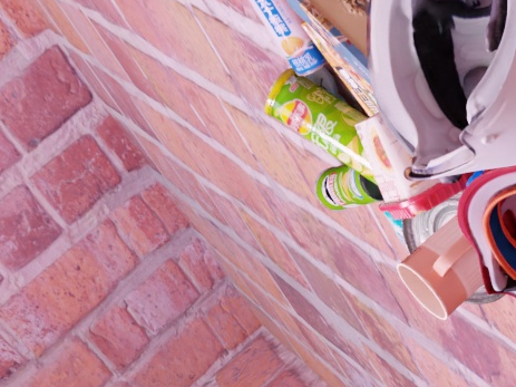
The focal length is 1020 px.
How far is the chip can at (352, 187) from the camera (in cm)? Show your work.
Edges: (315, 192), (380, 192)
Physical size across the view ≈ 9.6 cm
Size in pixels = 380 − 315 = 65 px
Depth = focal length × physical size ÷ size in pixels = 1020 × 9.6 ÷ 65 = 150.6 cm
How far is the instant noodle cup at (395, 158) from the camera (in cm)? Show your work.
Edges: (358, 123), (454, 196)
Physical size across the view ≈ 14.1 cm
Size in pixels = √((454 − 358)² + (196 − 123)²) = 121 px
Depth = focal length × physical size ÷ size in pixels = 1020 × 14.1 ÷ 121 = 118.9 cm
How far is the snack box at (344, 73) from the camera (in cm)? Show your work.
Edges: (311, 20), (376, 113)
Physical size across the view ≈ 14.0 cm
Size in pixels = √((376 − 311)² + (113 − 20)²) = 113 px
Depth = focal length × physical size ÷ size in pixels = 1020 × 14.0 ÷ 113 = 126.4 cm
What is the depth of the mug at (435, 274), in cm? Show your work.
Edges: (413, 297), (473, 248)
Physical size across the view ≈ 8.8 cm
Size in pixels = √((473 − 413)² + (297 − 248)²) = 77 px
Depth = focal length × physical size ÷ size in pixels = 1020 × 8.8 ÷ 77 = 116.6 cm
